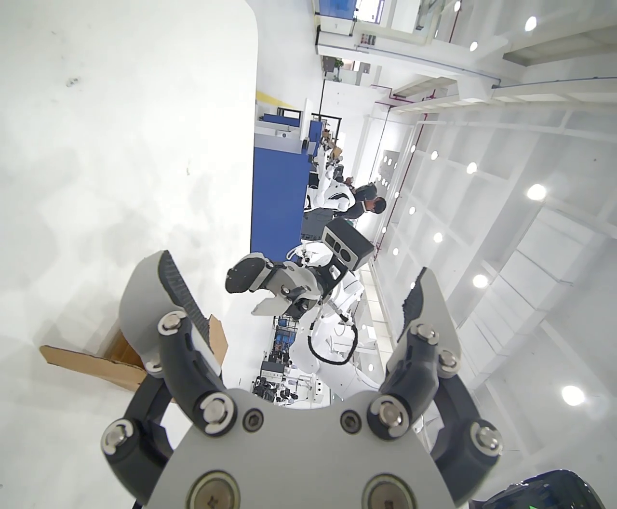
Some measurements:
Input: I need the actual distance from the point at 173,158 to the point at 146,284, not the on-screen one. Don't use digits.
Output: Two hundred thirty-two millimetres
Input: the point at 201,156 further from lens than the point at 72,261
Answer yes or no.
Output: Yes
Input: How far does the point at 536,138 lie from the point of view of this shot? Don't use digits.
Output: Three thousand one hundred twenty-five millimetres
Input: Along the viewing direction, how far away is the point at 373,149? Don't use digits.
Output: Six thousand two hundred sixty-five millimetres
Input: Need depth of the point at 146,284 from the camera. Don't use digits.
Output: Eighty-two millimetres
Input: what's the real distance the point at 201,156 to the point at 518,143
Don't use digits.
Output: Five thousand fifty-six millimetres
